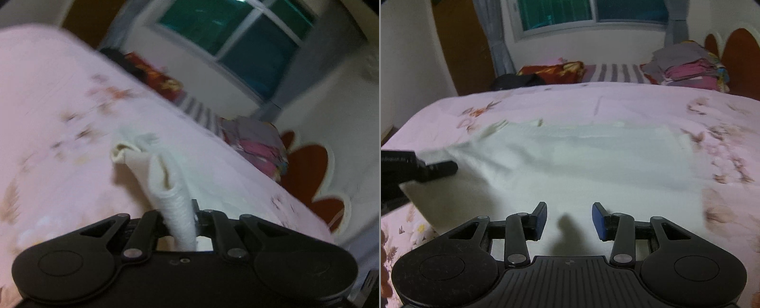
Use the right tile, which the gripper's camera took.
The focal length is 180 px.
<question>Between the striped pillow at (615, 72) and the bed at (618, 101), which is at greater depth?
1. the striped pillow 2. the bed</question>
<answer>1</answer>
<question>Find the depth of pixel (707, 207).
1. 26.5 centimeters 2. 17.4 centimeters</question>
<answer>2</answer>
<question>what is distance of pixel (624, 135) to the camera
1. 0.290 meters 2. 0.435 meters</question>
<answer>1</answer>
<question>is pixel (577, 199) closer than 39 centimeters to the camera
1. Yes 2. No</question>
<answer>1</answer>
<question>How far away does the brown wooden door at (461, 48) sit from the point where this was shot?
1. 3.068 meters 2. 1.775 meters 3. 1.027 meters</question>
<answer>2</answer>
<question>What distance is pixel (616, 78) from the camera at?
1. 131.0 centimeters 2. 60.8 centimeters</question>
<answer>1</answer>
